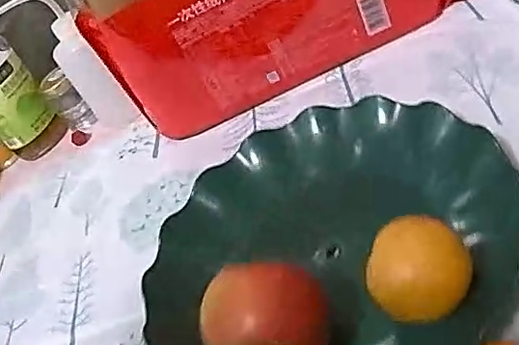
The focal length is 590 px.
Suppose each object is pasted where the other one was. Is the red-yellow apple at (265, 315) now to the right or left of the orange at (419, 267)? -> right
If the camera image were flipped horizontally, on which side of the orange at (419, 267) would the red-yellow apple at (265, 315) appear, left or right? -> right
